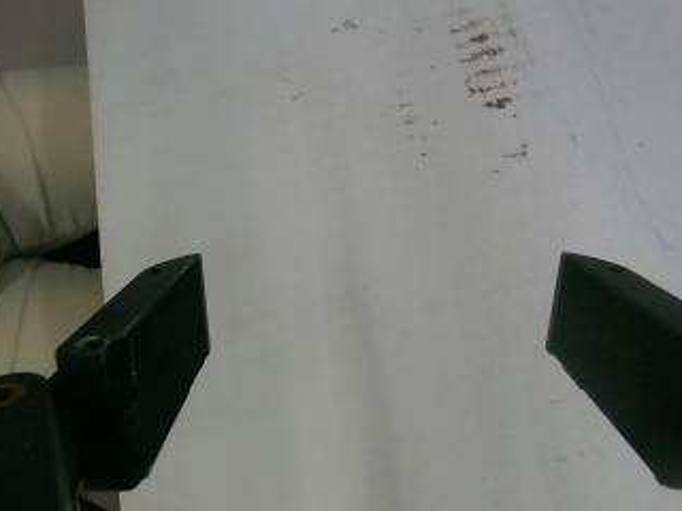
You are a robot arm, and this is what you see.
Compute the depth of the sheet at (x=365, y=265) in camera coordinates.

It's roughly 24.9 cm from the lens.

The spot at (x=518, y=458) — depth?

Depth: 22.4 cm.

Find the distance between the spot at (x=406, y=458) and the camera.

Estimated at 22.4 cm.

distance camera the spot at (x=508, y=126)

26.9 cm.

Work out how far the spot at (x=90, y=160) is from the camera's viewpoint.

It's 41.8 cm away.

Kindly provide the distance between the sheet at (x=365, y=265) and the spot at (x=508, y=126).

11.7 cm

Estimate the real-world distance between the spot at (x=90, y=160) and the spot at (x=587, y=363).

44.2 cm or so.

